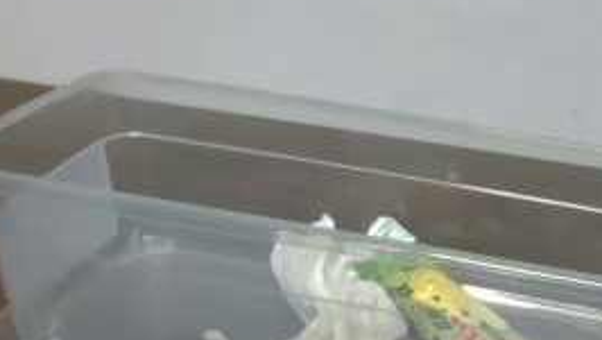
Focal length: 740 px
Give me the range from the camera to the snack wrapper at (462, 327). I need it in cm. 28.6 centimetres
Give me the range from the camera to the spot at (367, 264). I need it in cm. 28.7 centimetres
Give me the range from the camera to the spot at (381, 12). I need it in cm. 58.3 centimetres
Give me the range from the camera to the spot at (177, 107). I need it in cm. 42.4 centimetres
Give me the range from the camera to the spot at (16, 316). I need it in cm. 36.3 centimetres
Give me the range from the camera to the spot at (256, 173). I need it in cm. 42.5 centimetres
